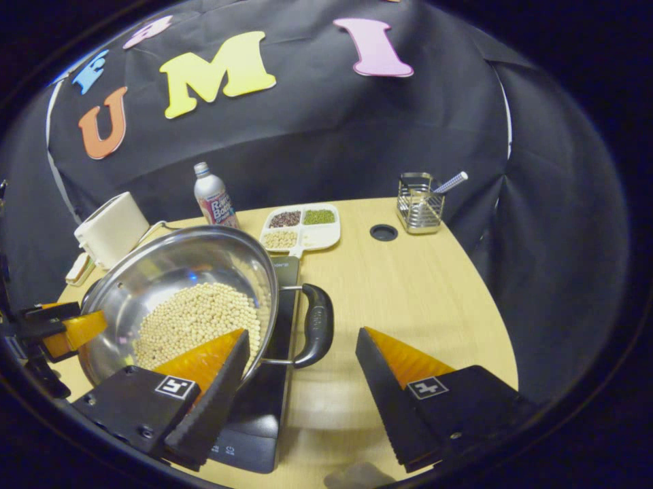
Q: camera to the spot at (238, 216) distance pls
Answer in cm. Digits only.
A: 54.1
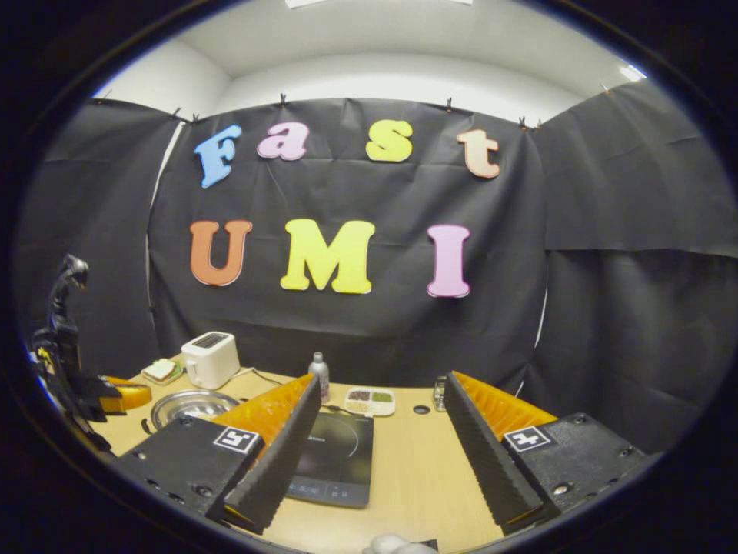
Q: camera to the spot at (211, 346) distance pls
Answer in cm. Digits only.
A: 68.7
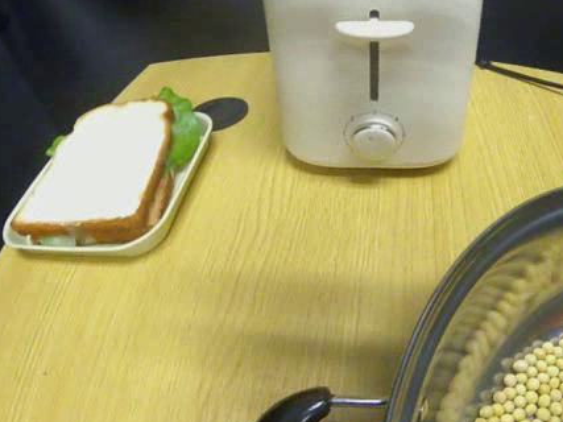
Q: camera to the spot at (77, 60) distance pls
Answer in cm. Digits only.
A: 52.9
